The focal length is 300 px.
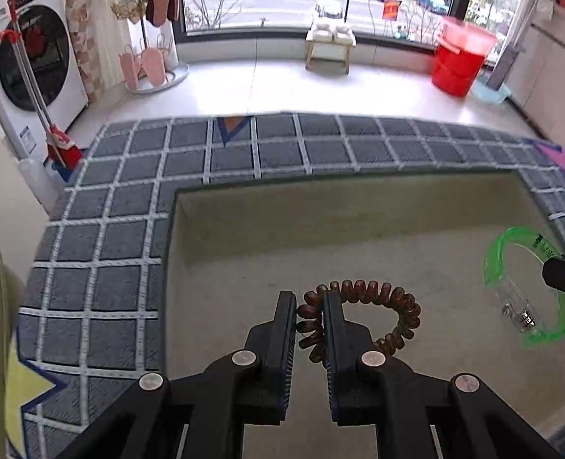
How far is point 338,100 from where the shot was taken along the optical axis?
4.436ft

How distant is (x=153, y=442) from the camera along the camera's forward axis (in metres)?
0.05

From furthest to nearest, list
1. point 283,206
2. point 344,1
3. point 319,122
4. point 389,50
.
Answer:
point 389,50
point 344,1
point 319,122
point 283,206

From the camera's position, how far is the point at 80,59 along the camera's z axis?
113.8cm

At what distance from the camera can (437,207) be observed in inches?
8.70

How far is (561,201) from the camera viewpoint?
0.24m

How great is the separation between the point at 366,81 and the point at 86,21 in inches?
61.93

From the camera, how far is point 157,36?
1322 millimetres

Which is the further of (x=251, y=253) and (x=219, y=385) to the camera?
(x=251, y=253)

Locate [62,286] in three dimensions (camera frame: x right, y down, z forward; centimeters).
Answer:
(-16.4, 4.3, 17.8)

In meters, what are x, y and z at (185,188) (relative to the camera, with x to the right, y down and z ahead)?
(-0.065, -0.027, 0.194)

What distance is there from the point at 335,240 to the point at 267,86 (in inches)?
55.93

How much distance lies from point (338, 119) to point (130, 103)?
1.45 m

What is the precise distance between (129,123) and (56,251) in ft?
0.55

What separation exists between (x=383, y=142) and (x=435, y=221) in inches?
4.01

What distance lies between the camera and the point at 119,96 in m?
1.38

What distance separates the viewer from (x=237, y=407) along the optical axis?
65mm

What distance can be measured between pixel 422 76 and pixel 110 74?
1915mm

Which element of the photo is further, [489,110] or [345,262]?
[489,110]

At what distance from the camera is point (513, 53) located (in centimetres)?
125.8

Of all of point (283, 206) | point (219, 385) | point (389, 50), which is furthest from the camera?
point (389, 50)

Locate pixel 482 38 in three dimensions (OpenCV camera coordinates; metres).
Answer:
(1.098, -1.076, 1.167)

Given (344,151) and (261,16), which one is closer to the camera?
(344,151)
